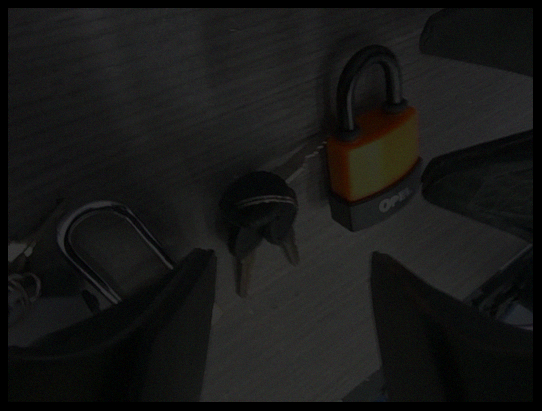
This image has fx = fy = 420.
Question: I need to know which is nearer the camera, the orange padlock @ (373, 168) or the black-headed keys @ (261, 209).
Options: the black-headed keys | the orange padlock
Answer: the black-headed keys

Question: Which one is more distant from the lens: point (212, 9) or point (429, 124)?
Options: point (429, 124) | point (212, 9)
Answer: point (429, 124)

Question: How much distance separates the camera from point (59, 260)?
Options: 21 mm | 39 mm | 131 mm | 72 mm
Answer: 131 mm

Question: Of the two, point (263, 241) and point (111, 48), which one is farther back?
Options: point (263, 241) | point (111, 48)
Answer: point (263, 241)

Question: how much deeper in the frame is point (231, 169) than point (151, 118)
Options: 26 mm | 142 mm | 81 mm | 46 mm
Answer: 26 mm

